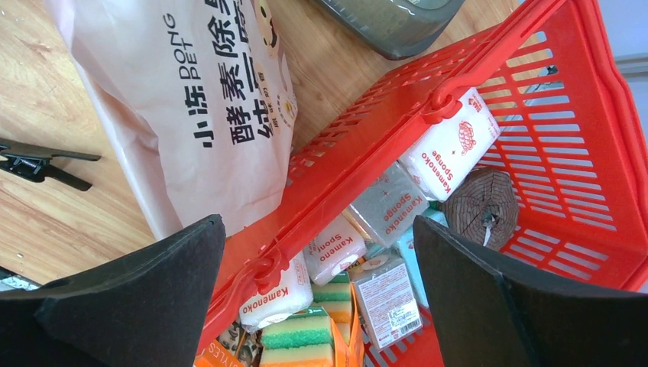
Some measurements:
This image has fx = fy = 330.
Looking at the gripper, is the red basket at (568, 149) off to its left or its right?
Right
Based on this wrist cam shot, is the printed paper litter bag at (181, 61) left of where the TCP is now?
Yes
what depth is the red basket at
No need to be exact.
33 centimetres
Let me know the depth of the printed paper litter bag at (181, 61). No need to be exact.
17 centimetres
